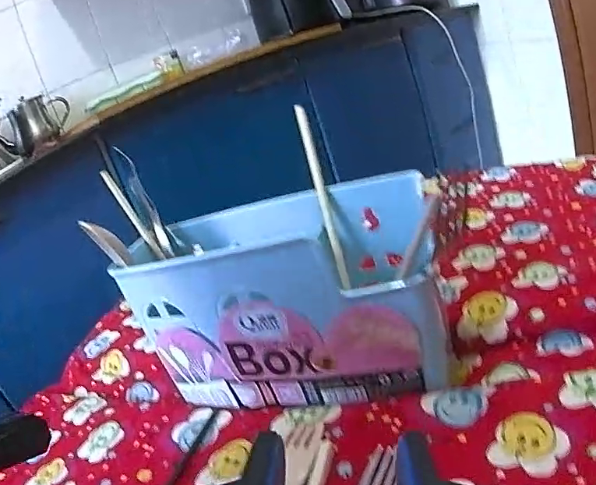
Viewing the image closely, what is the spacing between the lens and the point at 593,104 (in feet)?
4.070

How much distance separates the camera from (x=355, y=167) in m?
1.161

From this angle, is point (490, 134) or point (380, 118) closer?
point (380, 118)

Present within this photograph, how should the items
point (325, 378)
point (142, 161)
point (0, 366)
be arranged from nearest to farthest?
point (325, 378), point (0, 366), point (142, 161)

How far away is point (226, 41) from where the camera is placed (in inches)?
46.49

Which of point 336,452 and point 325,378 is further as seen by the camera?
point 325,378

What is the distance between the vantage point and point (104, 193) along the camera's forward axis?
0.789 m

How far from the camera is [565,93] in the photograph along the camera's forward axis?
51.32 inches

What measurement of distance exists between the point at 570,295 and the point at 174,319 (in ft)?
0.822

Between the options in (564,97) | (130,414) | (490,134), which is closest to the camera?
(130,414)

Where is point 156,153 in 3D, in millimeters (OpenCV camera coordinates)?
(-259, -169, 842)

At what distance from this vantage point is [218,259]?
0.246 metres

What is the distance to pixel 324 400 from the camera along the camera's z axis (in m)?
0.271

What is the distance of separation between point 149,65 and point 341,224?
1229 mm

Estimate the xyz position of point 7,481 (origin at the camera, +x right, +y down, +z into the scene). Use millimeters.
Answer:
(-238, 175, 294)

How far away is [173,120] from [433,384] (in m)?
0.743

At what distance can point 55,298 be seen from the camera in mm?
750

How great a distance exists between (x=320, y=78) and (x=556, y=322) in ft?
2.974

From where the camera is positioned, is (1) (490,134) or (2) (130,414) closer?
(2) (130,414)

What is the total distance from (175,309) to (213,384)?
0.057 m

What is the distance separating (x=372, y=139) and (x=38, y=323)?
87.3 centimetres

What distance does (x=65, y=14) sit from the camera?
1121mm

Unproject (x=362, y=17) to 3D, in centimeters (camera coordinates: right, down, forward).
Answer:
(17.1, -65.9, 127.2)
